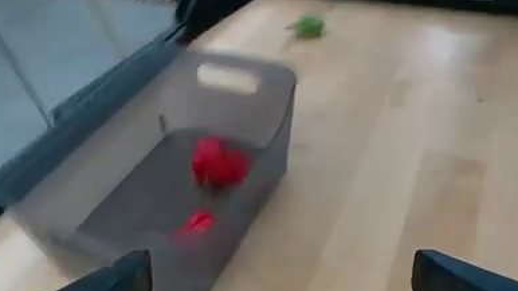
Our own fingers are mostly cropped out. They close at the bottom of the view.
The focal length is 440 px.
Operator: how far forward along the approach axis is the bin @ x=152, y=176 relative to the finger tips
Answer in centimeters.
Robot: 26.0
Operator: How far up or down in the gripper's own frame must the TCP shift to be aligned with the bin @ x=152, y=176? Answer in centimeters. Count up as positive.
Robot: -5.1
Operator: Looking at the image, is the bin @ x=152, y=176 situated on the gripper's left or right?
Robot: left
